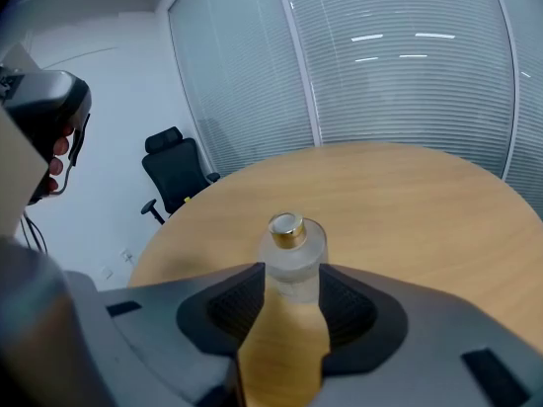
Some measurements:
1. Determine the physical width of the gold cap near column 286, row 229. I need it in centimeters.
3.0 centimeters
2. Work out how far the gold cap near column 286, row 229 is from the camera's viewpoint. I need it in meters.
0.117 meters
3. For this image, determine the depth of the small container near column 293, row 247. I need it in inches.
4.7 inches
